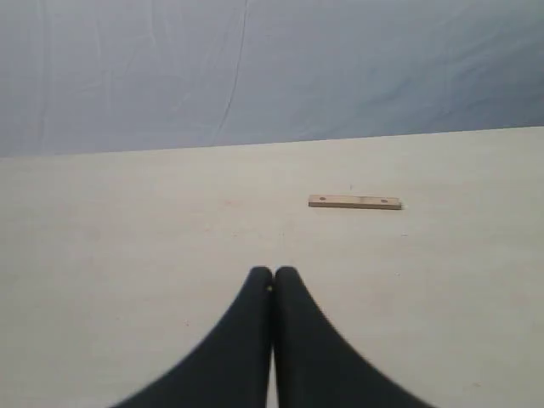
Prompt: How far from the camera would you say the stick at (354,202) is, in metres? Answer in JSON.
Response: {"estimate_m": 0.525}

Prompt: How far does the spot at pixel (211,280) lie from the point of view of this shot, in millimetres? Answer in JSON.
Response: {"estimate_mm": 413}

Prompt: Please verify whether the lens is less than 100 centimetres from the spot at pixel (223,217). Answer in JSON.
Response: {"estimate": true}

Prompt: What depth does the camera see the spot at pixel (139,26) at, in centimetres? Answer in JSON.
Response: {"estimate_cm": 74.0}

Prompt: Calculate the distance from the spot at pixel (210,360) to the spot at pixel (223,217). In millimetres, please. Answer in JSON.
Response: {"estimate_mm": 444}

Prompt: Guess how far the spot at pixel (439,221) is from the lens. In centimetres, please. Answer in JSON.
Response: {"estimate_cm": 48.7}

